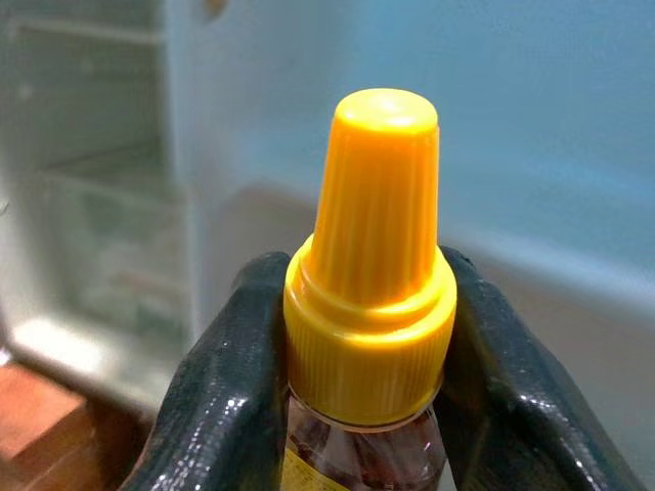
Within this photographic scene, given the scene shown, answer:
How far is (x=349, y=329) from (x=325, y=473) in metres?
0.037

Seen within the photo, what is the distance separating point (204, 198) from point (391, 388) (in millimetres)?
129

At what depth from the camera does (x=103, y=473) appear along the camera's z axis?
2.027 feet

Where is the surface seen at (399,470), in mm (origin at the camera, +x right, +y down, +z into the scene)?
(14, 42, 75)

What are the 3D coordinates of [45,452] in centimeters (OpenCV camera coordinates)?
(-35.0, 26.5, 51.6)

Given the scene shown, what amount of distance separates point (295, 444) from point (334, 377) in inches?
0.95

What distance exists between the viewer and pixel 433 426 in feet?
0.249

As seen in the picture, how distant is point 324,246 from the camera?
6.1 centimetres

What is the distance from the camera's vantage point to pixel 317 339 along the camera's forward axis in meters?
0.063

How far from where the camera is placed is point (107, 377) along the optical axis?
52.8 cm

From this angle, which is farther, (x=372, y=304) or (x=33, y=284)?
(x=33, y=284)

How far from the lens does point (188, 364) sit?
0.198ft

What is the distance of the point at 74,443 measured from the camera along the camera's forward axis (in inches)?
21.71

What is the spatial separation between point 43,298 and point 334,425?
0.654 meters

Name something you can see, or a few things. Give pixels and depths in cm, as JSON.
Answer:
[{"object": "yellow cap", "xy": [369, 298], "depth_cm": 6.0}]

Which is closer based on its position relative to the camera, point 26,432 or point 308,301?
point 308,301

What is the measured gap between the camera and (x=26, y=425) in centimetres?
51.0

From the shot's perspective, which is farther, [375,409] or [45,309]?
[45,309]
